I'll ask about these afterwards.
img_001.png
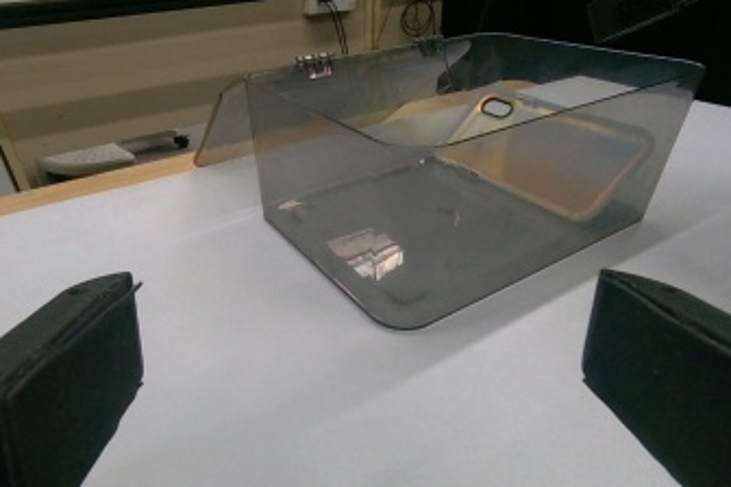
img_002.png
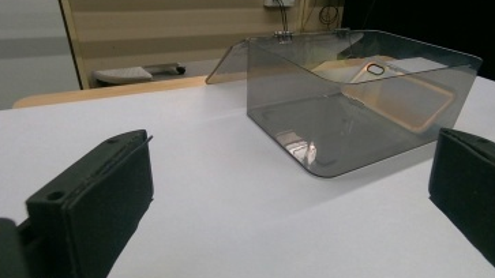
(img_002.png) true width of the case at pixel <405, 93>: 261 millimeters.
